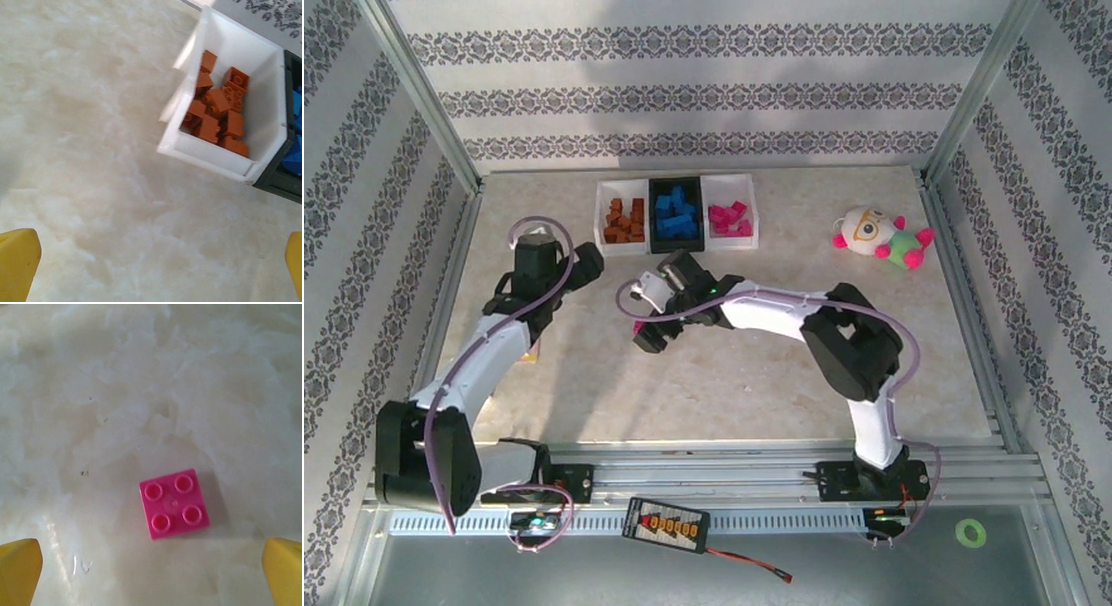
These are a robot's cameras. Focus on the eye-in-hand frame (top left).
the spot at 79,152 distance to camera: 26 centimetres.
measured depth of the orange-brown bricks at 218,113: 30 centimetres.
the spot at 46,207 depth: 23 centimetres.
the spot at 229,175 z distance from camera: 27 centimetres.
the spot at 225,59 camera range: 34 centimetres.
distance camera to the spot at 291,196: 29 centimetres.
the spot at 41,259 camera distance: 21 centimetres.
